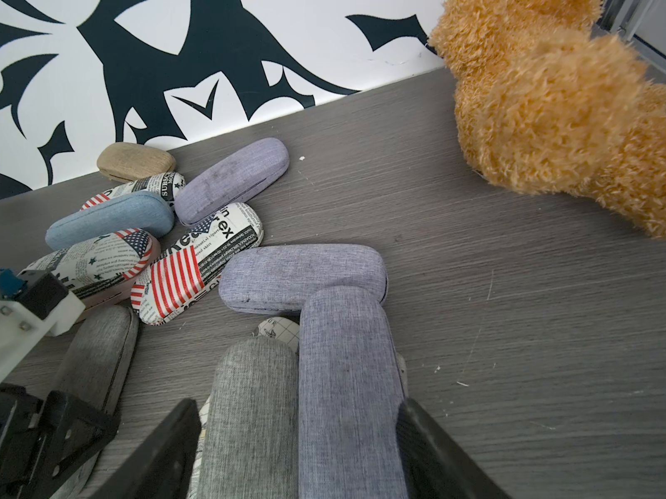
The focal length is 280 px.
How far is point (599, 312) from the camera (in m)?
0.203
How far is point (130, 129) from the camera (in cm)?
50.0
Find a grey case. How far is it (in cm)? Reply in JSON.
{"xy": [270, 276], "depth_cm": 25.1}
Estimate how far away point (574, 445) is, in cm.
17.2
